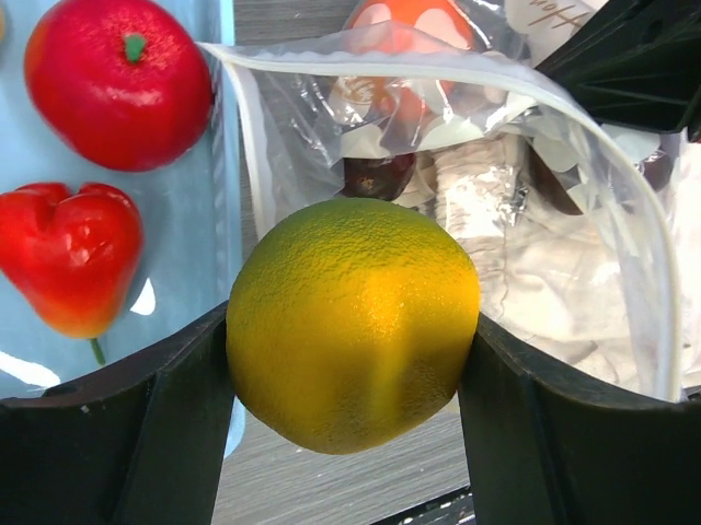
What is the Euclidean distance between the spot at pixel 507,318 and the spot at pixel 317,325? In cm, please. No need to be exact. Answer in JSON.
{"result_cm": 22}
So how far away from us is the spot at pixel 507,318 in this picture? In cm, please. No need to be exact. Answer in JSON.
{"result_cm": 29}
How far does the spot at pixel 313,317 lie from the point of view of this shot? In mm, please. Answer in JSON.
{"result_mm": 98}
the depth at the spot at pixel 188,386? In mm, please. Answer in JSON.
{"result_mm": 98}
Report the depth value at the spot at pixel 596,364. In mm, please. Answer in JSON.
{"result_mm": 321}
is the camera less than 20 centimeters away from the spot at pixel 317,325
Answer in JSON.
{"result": true}
